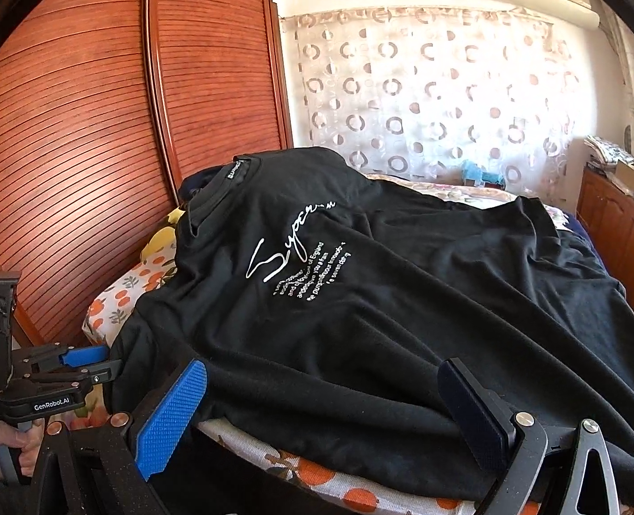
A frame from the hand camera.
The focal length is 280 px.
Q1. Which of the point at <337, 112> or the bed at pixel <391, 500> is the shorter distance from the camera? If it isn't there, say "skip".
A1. the bed at pixel <391, 500>

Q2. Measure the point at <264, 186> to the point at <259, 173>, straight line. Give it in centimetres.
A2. 3.4 cm

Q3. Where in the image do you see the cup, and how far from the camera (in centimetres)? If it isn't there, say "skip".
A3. skip

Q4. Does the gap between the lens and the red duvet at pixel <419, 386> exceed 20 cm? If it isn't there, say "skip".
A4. skip

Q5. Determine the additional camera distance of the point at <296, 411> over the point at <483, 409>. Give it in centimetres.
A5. 10.0 cm

